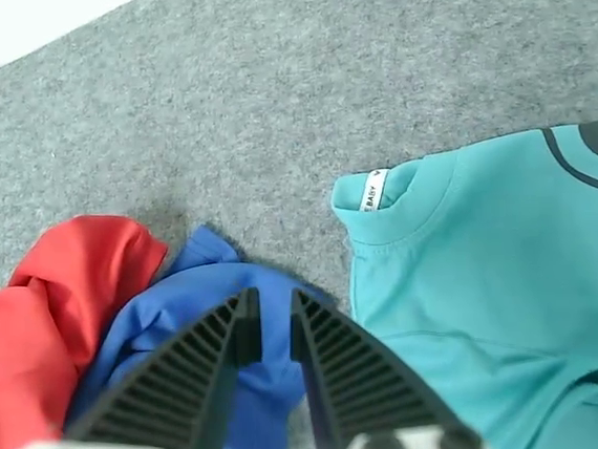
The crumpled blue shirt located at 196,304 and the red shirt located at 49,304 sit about 8.1 cm from each other.
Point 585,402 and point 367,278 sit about 11.8 cm from each other.
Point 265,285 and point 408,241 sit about 8.8 cm from each other.
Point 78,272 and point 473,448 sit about 23.6 cm from each other.
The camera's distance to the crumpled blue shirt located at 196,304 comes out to 27.2 cm.
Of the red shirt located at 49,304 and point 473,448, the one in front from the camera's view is point 473,448.
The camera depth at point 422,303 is 25.8 cm.
